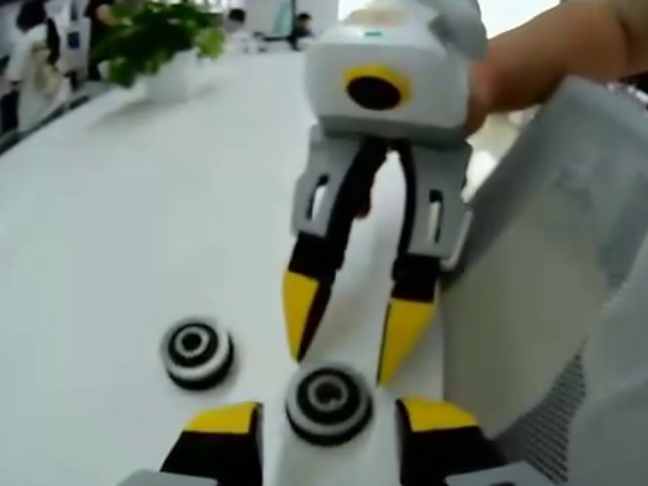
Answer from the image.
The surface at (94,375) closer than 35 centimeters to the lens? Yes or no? yes
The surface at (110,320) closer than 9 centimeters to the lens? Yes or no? no
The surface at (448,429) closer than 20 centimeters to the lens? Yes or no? yes
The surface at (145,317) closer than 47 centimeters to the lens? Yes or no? yes
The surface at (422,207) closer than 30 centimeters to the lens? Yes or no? yes
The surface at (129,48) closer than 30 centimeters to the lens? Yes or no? no
